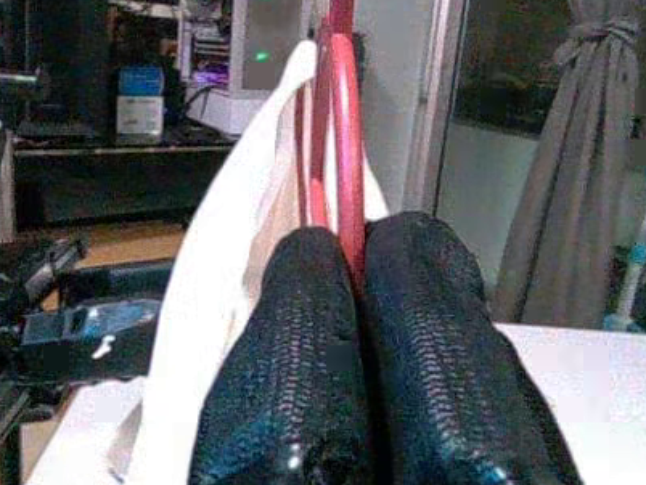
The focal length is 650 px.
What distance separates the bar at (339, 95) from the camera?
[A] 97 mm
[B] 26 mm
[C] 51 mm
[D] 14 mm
A
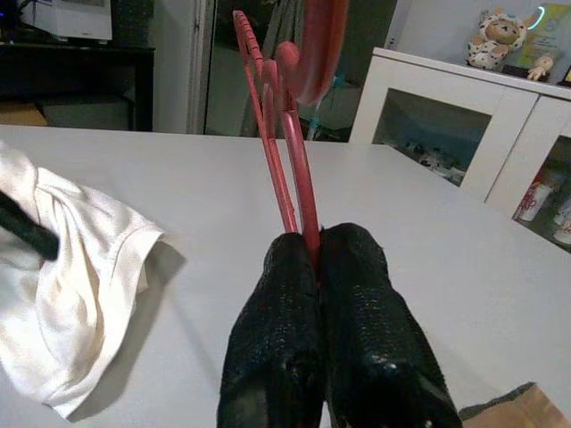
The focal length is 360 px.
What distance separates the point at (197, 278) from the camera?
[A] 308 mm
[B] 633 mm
A
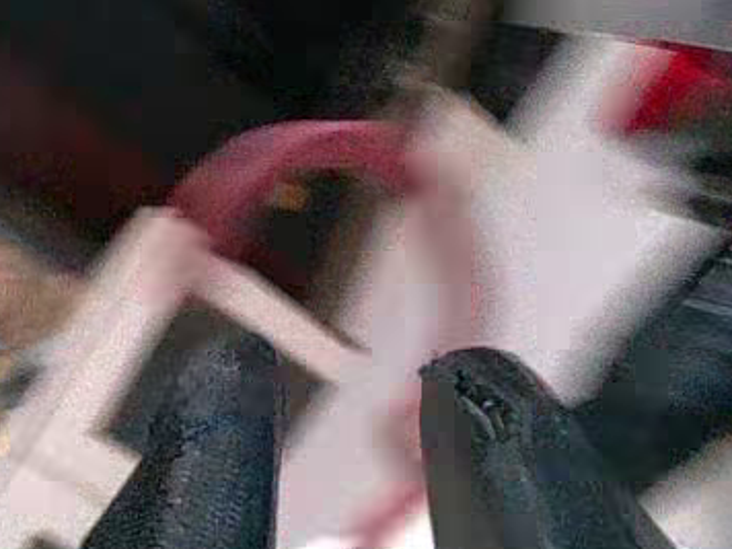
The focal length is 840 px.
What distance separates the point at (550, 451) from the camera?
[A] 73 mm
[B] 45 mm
A
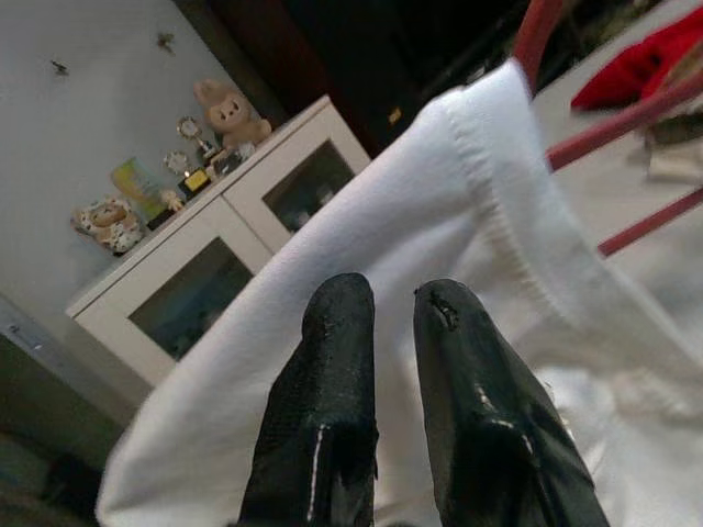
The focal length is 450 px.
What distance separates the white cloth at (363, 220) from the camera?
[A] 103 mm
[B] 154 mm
A
